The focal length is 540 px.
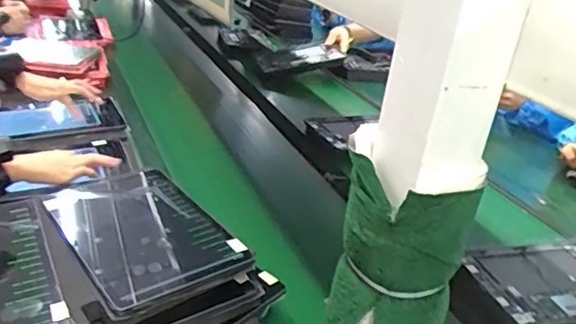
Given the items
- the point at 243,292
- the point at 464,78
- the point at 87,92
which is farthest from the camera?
the point at 87,92

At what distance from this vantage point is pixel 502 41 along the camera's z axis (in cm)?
25.1

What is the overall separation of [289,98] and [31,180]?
2.869 feet

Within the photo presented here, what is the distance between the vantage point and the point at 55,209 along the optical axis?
67.0 centimetres

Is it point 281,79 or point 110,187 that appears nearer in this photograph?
point 110,187

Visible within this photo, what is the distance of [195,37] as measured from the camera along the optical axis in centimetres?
180.0

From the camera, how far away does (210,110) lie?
1.548 m

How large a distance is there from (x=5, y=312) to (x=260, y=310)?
0.898ft

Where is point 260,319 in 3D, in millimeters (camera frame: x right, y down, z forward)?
(-33, 187, 641)

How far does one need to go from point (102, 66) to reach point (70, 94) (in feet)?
0.868

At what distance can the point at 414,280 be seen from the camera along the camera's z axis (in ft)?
0.944

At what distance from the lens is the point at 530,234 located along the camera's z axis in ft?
3.057

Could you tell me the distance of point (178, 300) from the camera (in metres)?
0.567

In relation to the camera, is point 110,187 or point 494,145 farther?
point 494,145

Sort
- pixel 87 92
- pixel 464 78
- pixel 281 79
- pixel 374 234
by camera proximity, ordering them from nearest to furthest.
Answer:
pixel 464 78
pixel 374 234
pixel 87 92
pixel 281 79

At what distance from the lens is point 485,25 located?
241 mm

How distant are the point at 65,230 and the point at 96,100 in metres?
0.552

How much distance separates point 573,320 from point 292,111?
37.49 inches

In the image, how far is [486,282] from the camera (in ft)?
2.626

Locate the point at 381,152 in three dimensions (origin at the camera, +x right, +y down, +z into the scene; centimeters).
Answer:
(5.0, -0.5, 29.1)

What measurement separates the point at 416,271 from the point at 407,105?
3.41 inches

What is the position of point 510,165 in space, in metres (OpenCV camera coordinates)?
(0.546, 0.007, 1.337)

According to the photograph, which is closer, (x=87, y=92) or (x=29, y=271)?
(x=29, y=271)
